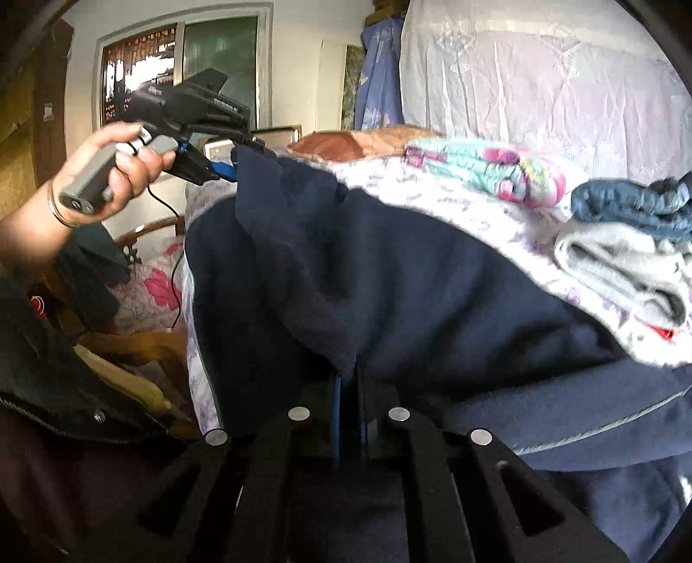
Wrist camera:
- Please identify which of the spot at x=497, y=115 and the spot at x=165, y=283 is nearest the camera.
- Pretty sure it's the spot at x=165, y=283.
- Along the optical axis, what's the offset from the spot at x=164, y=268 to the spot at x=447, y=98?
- About 207 mm further away.
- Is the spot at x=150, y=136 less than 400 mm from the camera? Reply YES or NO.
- YES
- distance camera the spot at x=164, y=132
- It's about 172 mm away.
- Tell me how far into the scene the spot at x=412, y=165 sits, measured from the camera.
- About 671 mm from the camera.
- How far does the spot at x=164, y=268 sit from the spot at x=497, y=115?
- Around 1200 mm, point to point.
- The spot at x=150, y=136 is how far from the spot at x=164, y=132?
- It comes to 16 mm.
